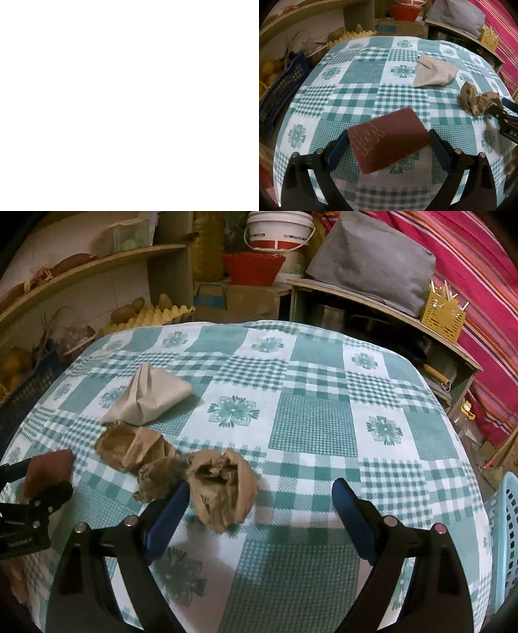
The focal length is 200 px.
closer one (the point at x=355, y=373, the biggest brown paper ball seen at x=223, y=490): The biggest brown paper ball seen at x=223, y=490.
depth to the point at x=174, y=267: 52.2 cm.
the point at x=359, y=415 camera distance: 19.6 cm.
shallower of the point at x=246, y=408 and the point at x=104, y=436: The point at x=104, y=436.
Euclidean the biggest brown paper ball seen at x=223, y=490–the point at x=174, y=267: 80.9 cm.
